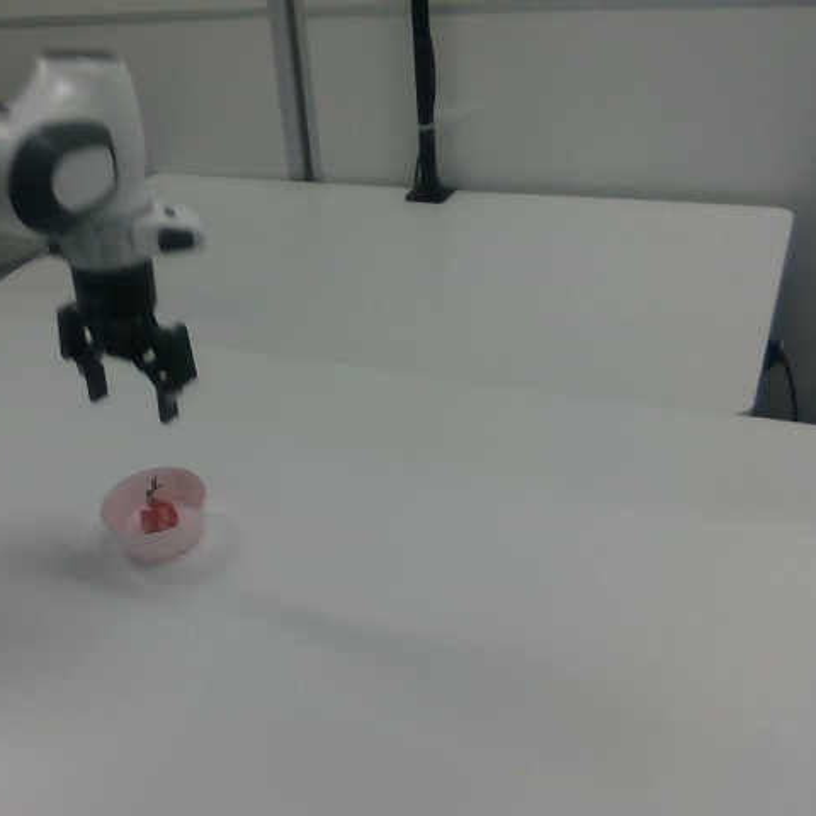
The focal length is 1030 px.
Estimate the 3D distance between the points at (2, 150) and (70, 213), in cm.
6.9
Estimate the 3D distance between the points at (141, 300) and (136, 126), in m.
0.16
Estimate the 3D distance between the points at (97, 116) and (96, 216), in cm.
8.7
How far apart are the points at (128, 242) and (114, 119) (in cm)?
10.6
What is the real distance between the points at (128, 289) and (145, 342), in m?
0.06
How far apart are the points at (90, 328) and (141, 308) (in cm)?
7.4
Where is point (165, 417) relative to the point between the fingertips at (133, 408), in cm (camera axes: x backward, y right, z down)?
3.5, 3.6, 0.8
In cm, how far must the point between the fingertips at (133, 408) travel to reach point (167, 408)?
5.5
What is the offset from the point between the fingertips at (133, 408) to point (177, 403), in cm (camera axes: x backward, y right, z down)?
3.6, 4.8, -0.5
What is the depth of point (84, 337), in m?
1.03
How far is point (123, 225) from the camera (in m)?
0.89
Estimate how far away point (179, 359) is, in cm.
95.5
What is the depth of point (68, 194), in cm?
80.4
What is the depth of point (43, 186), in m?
0.79
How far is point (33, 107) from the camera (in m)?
0.80
